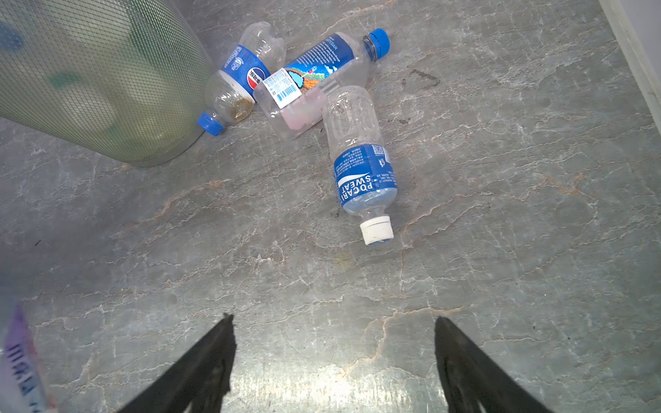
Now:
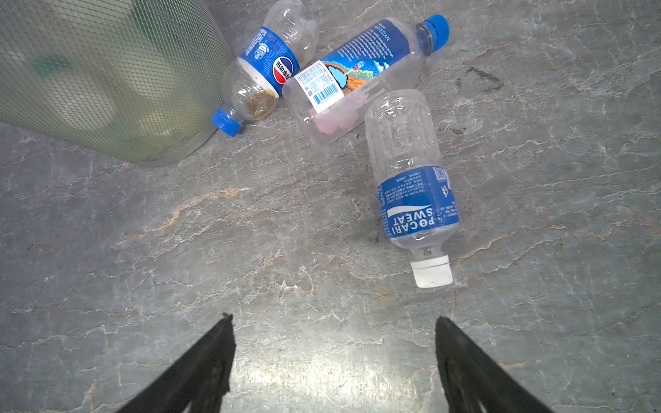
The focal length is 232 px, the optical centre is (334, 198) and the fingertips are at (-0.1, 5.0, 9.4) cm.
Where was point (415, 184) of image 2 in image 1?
[356, 158]
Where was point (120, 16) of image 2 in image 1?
[121, 38]
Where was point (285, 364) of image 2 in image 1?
[259, 326]
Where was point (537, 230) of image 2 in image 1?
[469, 197]
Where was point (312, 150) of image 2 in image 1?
[283, 144]
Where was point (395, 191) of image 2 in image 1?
[342, 164]
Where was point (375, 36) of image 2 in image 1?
[325, 47]
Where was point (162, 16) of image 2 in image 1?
[154, 38]
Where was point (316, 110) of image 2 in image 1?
[279, 106]
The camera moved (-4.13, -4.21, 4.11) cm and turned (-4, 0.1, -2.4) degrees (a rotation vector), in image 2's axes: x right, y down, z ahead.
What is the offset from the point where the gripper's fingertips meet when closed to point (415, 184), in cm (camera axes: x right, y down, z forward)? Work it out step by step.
Match in image 1: (356, 158)
Lens distortion: small
Corrected for the turn = (356, 158) rotated by (4, -0.1, 2.4) degrees = (358, 142)
Parallax in x = 358 - 415 = -57 px
Pixels from centre = 358 - 334 = 24 px
Depth = (focal length · move right - pixels from centre · move ahead) / parallax = (232 · (-4.13) - 24 · 4.11) / (-57) = (-958.16 - 98.64) / (-57) = -1056.8 / (-57) = 18.5 cm
Right of the camera = (x - centre x) · depth / focal length = (415 - 334) · 18.5 / 232 = 6.5 cm
Down from the camera = (y - centre y) · depth / focal length = (184 - 198) · 18.5 / 232 = -1.1 cm
From the fingertips = (right, down, depth) - fingertips = (6.5, -1.1, 18.5) - (-0.1, 5.0, 9.4) = (6.6, -6.1, 9.1) cm
Would the fingertips close on that exact spot? no
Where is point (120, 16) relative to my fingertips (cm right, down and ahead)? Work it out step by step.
Match in image 1: (121, 38)
Lens distortion: small, but non-square pixels can throw off triangulation
Depth ≈ 17.5 cm
Right of the camera ≈ -16.2 cm
Down from the camera ≈ -12.9 cm
From the fingertips = (right, down, depth) - fingertips = (-16.2, -12.9, 17.5) - (-0.1, 5.0, 9.4) = (-16.1, -17.9, 8.1) cm
Would the fingertips close on that exact spot? no
